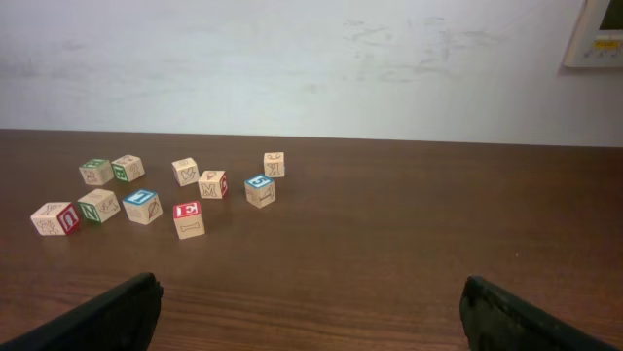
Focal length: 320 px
the pale block located at [141, 204] lateral side: left
gripper advance to level with the pale block located at [141, 204] (mm): 263
